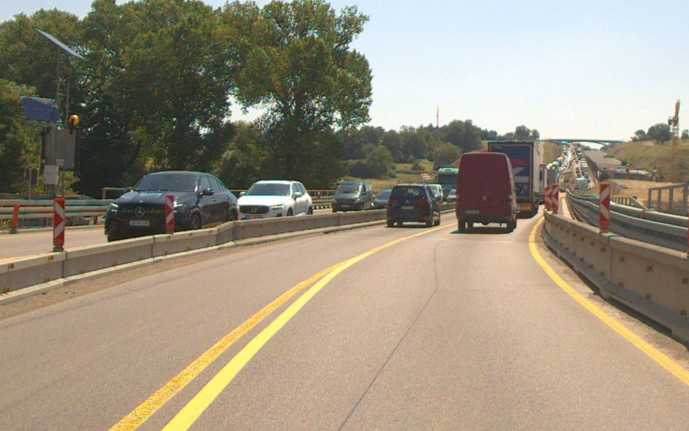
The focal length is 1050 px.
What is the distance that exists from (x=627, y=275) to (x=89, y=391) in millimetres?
7840

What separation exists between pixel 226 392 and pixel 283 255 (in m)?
14.7

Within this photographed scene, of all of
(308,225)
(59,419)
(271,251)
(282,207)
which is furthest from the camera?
(282,207)

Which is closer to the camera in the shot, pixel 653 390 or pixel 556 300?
pixel 653 390

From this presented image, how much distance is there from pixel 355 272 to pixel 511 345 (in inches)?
319

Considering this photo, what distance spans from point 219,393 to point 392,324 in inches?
153

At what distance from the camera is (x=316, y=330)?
10.7 meters

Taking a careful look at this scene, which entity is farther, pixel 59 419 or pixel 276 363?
pixel 276 363

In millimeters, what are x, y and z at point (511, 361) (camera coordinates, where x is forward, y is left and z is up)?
(8887, -1429, -1182)

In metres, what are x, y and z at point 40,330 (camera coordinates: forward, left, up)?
(10.86, 3.07, -1.11)

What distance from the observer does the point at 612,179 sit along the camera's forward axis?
603 inches

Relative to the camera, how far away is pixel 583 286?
1558cm

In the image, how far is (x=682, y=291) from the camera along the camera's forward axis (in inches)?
422

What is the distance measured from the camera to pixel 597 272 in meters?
15.8

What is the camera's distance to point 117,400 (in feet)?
24.2

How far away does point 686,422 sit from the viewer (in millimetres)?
6677

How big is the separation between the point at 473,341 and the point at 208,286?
6240mm

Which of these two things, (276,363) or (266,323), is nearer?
(276,363)

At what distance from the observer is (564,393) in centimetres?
756

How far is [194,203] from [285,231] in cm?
892

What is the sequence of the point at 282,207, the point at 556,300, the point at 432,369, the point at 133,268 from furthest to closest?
the point at 282,207 → the point at 133,268 → the point at 556,300 → the point at 432,369

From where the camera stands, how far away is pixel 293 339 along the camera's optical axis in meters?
10.1

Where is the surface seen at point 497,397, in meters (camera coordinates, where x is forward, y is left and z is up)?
(7.36, -1.08, -1.22)
